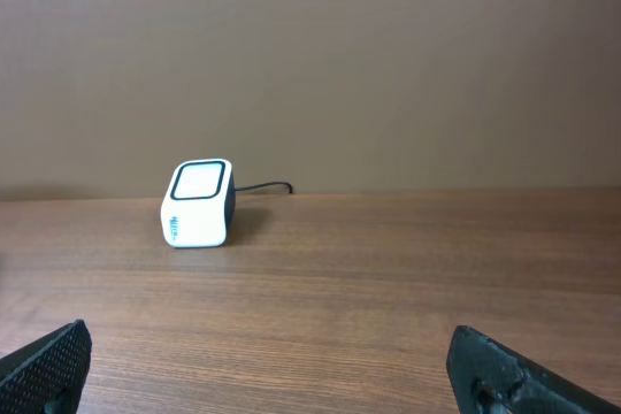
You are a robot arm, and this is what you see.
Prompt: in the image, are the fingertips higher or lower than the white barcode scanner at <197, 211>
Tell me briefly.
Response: The fingertips are lower in the image.

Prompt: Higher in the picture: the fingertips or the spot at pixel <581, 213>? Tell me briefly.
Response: In the picture, the spot at pixel <581, 213> appears higher than the fingertips.

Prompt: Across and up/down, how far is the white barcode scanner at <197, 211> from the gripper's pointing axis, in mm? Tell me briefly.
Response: Move 98 millimeters left and 141 millimeters down.

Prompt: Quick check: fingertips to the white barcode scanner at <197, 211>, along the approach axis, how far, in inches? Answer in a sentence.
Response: The gripper's remaining advance to be level with the white barcode scanner at <197, 211> is 14.8 inches.

